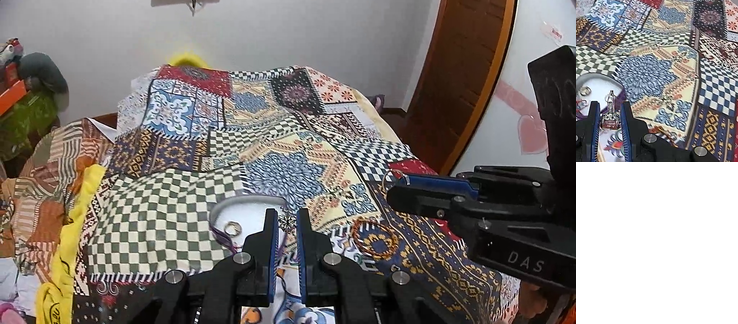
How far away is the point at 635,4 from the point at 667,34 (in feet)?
0.66

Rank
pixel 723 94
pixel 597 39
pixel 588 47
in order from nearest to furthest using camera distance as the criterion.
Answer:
pixel 723 94 < pixel 588 47 < pixel 597 39

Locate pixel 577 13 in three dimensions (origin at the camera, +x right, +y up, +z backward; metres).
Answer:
(-0.300, 0.265, -0.549)

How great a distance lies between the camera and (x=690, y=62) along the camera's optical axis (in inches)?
13.76

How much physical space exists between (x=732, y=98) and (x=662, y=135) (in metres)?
0.17

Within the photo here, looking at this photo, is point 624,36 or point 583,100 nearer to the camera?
point 583,100

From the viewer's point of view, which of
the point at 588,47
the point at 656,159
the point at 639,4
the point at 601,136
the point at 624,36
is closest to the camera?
the point at 656,159

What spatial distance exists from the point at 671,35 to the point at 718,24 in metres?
0.26

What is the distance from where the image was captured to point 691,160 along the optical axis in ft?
0.24

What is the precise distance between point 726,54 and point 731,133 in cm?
27.3

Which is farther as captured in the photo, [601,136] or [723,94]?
[723,94]

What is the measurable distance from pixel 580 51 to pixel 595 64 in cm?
7.2

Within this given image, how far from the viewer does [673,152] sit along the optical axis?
0.08 metres

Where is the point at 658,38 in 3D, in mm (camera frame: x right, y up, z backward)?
(7, 127, -486)

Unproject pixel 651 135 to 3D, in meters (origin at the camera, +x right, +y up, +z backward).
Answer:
(-0.002, -0.029, -0.085)

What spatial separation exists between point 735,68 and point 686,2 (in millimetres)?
436

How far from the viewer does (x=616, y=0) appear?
1.803 ft

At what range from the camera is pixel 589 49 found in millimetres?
407

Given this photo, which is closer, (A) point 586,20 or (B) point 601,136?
(B) point 601,136

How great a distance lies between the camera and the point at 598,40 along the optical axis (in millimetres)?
458

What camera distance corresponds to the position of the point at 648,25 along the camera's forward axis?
552 millimetres

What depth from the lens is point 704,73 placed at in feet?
1.09

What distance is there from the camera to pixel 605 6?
0.53 meters
